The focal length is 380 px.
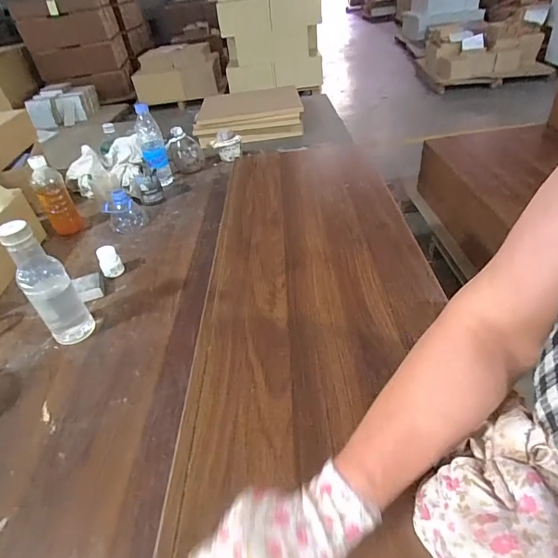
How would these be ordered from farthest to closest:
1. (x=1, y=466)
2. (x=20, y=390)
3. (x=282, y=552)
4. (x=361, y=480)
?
(x=20, y=390) → (x=1, y=466) → (x=361, y=480) → (x=282, y=552)

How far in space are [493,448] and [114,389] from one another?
0.468 meters

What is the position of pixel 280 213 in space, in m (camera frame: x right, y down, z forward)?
(0.003, -0.132, 0.774)

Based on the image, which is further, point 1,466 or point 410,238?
point 410,238

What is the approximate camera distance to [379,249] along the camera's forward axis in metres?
0.640

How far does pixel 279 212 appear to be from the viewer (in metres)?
0.779

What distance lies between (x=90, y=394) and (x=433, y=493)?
453mm

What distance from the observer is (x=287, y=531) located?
0.943 ft

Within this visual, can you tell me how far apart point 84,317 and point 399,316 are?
0.506 metres

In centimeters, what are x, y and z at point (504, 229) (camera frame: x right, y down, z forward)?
(109.7, -23.9, 187.0)

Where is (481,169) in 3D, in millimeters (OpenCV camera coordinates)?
(996, -537, 1884)

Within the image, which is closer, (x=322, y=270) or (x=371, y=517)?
(x=371, y=517)

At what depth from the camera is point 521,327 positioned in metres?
0.308

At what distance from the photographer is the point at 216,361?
0.494 meters

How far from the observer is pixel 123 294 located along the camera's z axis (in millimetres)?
706

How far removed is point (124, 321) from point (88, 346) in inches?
2.90

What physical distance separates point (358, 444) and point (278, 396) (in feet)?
0.457

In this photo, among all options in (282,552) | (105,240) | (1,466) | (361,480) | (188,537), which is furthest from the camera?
(105,240)

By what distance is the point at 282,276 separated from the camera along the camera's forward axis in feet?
2.012

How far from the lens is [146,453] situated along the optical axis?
1.541 ft

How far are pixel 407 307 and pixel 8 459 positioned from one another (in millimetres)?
546

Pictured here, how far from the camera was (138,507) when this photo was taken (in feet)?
1.381

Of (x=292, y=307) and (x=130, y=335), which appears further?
(x=130, y=335)
